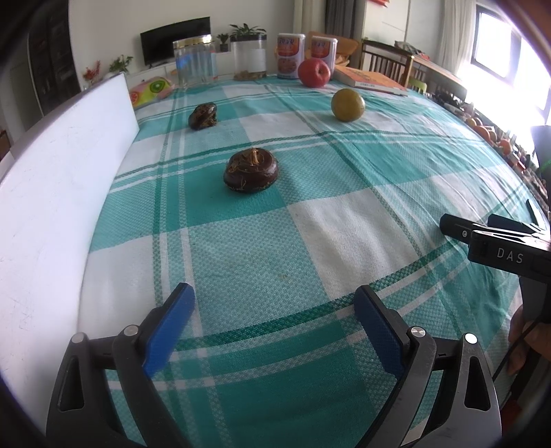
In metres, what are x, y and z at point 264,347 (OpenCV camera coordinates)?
(-0.004, 0.063, 0.100)

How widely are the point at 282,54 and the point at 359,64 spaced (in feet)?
7.28

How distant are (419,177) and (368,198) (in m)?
0.09

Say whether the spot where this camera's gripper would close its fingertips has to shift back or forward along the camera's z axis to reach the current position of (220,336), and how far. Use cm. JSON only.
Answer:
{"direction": "back", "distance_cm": 2.8}

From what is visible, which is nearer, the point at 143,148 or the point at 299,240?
the point at 299,240

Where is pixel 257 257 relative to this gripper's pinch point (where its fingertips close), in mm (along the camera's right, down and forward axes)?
(-9, -16, 2)

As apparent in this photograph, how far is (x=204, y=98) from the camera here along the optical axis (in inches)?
12.96

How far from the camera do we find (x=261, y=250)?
13.6 cm

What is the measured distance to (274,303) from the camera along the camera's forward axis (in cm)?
11.5

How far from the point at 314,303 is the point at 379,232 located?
7.4cm

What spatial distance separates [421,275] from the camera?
0.399 ft

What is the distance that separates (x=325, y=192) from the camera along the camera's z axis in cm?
17.1

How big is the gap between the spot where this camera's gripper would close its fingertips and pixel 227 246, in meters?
0.04

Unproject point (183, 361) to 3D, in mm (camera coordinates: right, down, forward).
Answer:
(-49, 72, 91)

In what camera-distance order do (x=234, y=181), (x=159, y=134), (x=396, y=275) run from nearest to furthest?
1. (x=396, y=275)
2. (x=234, y=181)
3. (x=159, y=134)

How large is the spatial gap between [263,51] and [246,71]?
64 millimetres

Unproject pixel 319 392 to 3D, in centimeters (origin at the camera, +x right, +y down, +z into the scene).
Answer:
(2.4, 8.4, 8.3)

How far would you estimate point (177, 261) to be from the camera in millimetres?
129

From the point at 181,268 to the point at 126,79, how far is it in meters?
2.95

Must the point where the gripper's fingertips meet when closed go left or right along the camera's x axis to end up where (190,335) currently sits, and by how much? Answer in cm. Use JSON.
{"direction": "left", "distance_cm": 4.6}

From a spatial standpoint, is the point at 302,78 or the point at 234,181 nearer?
the point at 234,181

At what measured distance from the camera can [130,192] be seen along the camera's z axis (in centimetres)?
17.0

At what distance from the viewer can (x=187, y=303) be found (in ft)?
0.34

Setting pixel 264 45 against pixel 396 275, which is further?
pixel 264 45

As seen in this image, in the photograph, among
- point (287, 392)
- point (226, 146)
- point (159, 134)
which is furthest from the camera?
point (159, 134)

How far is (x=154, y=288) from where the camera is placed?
116mm
